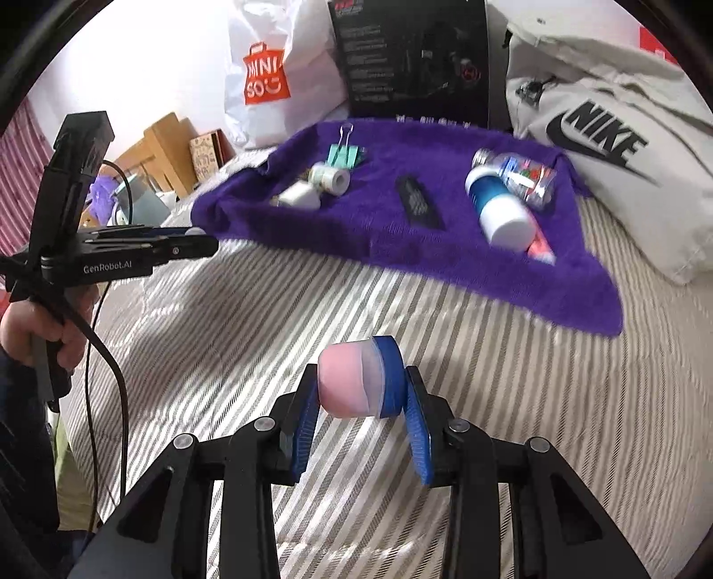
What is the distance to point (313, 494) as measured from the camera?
11.6cm

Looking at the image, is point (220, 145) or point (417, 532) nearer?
point (417, 532)

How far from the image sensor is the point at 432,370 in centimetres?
14.8

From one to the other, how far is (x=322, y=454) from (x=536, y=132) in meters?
0.37

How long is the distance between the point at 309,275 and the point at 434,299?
0.10 metres

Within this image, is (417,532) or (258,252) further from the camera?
(258,252)

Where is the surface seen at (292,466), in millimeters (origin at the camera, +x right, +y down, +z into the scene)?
(-19, 44, 63)

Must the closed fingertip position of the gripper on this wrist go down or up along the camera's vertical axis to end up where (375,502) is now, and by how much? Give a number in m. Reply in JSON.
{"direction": "down", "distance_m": 0.063}

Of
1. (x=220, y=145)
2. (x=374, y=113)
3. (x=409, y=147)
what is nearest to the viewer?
(x=409, y=147)

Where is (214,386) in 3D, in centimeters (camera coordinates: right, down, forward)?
(-10.2, 5.8, 16.3)

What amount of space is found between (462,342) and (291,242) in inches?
6.10

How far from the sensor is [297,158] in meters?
0.31

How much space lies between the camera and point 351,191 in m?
0.26

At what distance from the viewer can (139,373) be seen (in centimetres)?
18.1

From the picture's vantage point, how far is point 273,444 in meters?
0.07

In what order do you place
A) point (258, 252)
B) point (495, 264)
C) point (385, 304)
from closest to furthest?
point (495, 264) < point (385, 304) < point (258, 252)

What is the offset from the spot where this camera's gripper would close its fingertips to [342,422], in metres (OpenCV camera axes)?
(-0.012, 0.029, 0.010)

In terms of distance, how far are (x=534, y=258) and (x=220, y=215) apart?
0.901 feet

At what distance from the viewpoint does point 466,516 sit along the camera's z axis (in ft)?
0.14

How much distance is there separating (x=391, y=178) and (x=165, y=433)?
1.004ft

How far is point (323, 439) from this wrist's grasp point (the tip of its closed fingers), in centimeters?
4.4

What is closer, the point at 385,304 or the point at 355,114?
the point at 385,304

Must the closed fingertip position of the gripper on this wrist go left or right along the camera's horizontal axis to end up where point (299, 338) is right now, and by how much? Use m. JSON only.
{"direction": "left", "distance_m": 0.042}

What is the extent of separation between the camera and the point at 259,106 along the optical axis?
0.32m

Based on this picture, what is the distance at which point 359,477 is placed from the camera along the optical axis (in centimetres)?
12.0

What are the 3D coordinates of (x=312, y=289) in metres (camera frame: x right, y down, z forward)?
(-0.036, -0.010, 0.198)

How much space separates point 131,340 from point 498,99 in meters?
0.53
